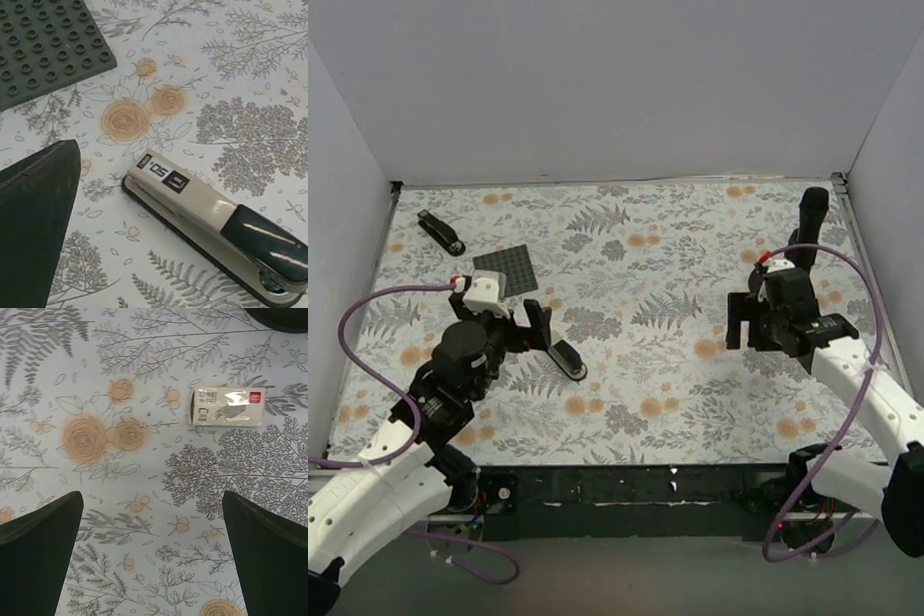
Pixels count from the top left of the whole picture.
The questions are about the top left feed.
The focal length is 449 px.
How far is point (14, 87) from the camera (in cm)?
36.4
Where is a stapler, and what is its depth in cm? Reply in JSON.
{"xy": [217, 227], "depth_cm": 29.3}
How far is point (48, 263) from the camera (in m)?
0.12
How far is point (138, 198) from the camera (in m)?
0.34
